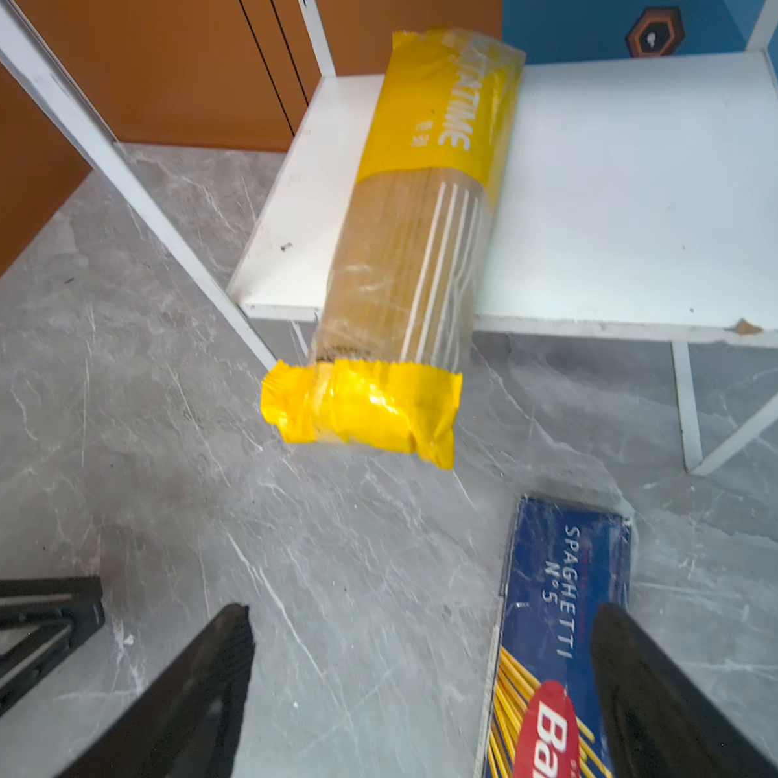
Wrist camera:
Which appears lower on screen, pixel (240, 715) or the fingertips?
pixel (240, 715)
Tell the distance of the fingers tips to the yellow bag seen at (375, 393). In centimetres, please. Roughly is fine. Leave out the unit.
7
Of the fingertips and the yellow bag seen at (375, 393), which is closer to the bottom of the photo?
the fingertips
